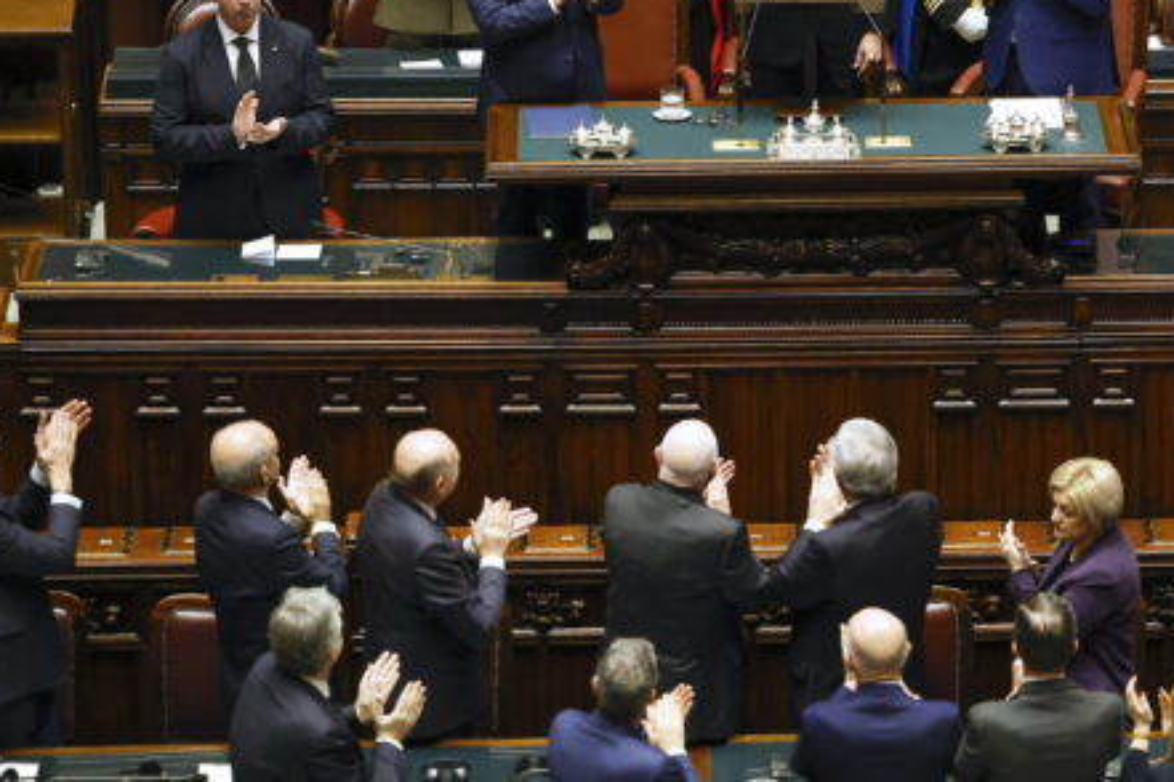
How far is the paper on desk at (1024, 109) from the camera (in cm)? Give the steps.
Edge pixels: (989, 113), (1064, 113)
Actual size ~ 22.9 cm
Apparent size = 1064 - 989 = 75 px
Focal length ~ 6130 px
Distance = focal length * actual size / apparent size = 6130 * 22.9 / 75 = 1871.7 cm
